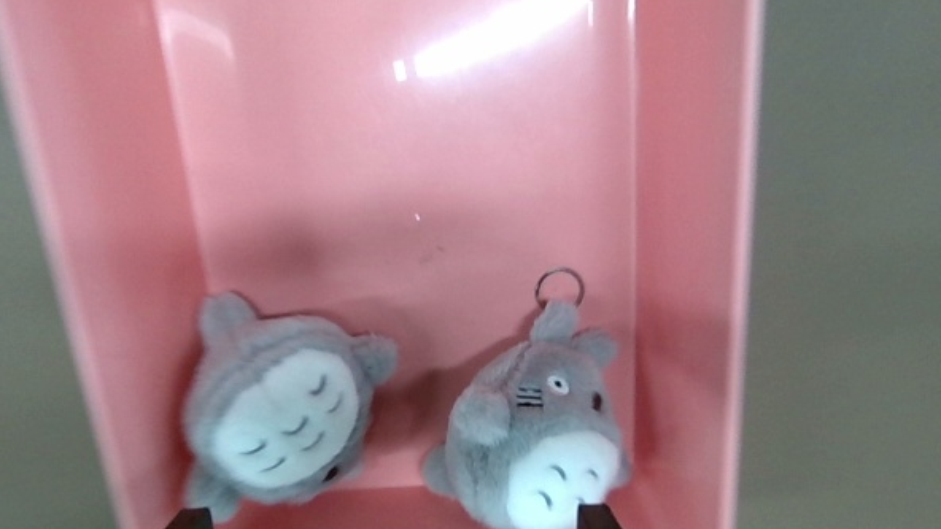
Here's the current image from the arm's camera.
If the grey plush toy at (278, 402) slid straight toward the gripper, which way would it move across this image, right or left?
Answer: right
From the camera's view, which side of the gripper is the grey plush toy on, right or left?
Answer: left
